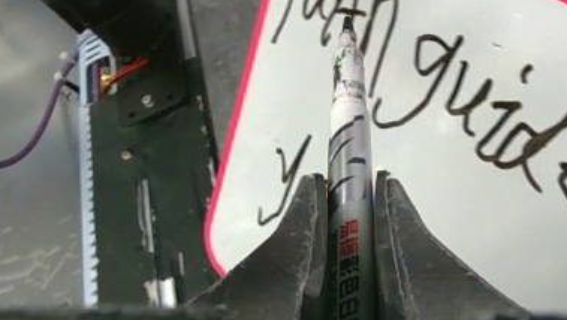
What's the camera's distance to the point at <488, 271>? Measure in millimetres. Number only.
=> 289
Going by depth from the camera, is the point at <314, 163> the nearer one relative to the point at <24, 262>? Reply YES or NO.
=> YES.
does the point at <510, 69> sit further than 400 mm away from the lens
Reply YES or NO.
=> NO.
is the camera less than 140 mm away from the point at <416, 169>
Reply YES or NO.
=> NO.
Which has the larger depth value, the point at <311, 42> or the point at <228, 286>?
=> point at <311, 42>
